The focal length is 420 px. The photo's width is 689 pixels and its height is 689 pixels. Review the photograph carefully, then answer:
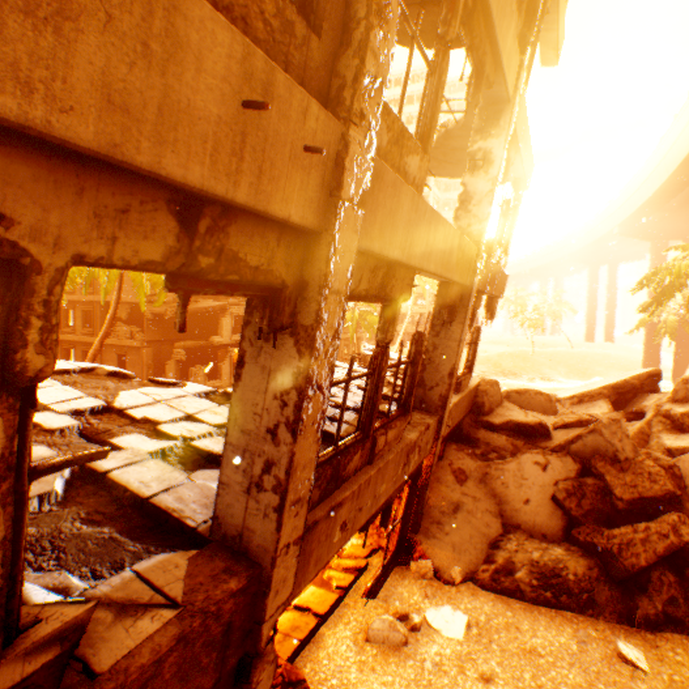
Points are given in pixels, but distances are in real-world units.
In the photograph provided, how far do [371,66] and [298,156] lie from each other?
2.85ft

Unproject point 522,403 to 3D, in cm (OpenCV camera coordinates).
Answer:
(534, 175, 1247)

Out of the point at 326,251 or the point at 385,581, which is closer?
the point at 326,251

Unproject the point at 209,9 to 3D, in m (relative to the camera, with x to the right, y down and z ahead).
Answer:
(-0.51, -1.27, 1.57)

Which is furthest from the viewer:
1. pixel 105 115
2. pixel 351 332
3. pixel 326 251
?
pixel 351 332

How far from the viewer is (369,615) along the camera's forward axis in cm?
635

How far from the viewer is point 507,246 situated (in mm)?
11236

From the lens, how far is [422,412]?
7445mm

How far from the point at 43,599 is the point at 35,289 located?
2000 mm

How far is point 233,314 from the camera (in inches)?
1176

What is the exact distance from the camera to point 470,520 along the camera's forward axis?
26.8ft

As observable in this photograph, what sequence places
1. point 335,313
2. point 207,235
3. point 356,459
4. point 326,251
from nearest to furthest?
1. point 207,235
2. point 326,251
3. point 335,313
4. point 356,459

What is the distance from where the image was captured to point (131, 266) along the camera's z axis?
166cm

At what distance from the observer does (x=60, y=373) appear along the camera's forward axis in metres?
6.20

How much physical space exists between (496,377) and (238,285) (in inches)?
2141

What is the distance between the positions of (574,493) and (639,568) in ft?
5.00

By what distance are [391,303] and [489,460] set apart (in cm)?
677

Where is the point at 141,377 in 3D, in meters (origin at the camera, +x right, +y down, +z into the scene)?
(-14.09, 2.24, 29.54)

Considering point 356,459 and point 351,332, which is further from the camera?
point 351,332

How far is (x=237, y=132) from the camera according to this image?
6.02 ft

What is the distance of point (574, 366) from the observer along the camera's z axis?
182ft

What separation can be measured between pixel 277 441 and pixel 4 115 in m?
2.23

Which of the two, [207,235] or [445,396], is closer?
[207,235]
